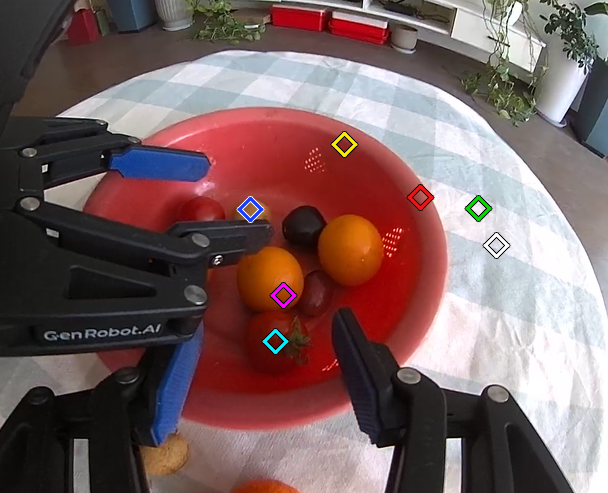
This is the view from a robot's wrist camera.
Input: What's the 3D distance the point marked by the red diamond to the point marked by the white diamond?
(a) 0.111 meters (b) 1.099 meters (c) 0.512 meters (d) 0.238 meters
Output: a
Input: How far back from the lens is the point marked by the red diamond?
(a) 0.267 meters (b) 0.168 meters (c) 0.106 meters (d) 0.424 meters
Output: b
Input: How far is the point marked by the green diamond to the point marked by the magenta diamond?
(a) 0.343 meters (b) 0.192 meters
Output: b
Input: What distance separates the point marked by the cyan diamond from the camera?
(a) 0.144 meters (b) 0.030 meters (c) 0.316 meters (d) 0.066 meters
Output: a
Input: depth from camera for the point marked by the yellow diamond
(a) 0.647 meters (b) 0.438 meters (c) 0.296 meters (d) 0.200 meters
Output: d
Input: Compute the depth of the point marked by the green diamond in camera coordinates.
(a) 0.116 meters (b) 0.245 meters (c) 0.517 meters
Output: b
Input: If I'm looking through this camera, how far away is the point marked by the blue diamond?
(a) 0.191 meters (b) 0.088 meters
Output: a
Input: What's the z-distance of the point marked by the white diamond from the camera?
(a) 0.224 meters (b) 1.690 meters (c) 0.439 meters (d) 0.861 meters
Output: a
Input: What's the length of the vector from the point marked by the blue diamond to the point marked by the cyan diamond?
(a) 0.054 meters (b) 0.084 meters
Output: b
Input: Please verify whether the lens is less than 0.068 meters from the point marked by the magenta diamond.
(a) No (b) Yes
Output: a
